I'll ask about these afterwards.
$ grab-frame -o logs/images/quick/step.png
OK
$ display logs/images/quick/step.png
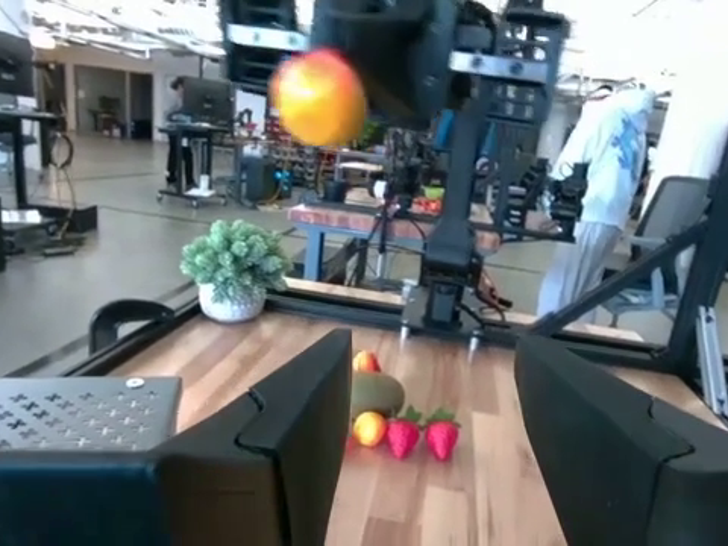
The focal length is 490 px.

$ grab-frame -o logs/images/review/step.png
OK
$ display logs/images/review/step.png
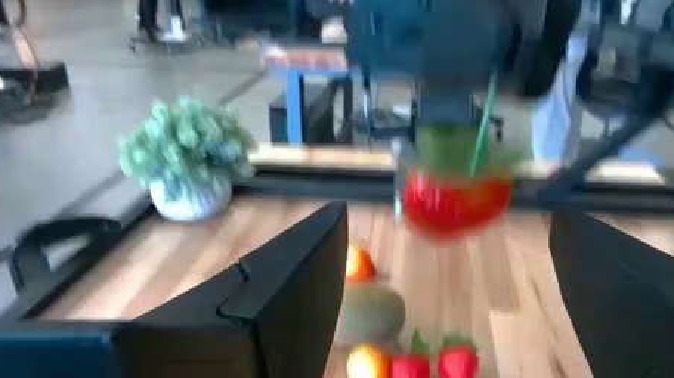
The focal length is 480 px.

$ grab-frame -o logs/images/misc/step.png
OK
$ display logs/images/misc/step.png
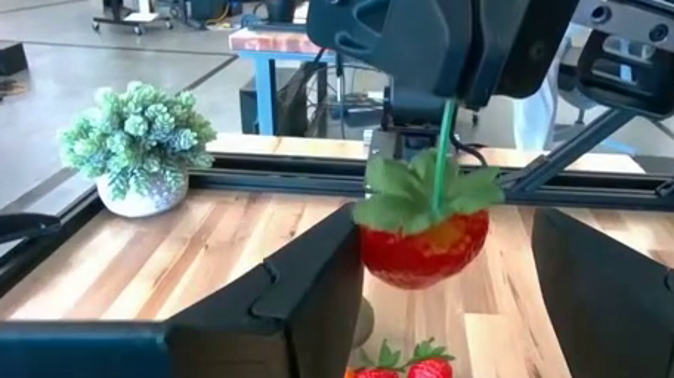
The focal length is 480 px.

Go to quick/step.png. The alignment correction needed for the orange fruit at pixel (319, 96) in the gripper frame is 1.4 in to the left and 2.2 in up.
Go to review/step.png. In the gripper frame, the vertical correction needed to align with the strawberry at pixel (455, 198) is 0.4 in up.
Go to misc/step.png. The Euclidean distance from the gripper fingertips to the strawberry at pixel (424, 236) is 0.4 in.
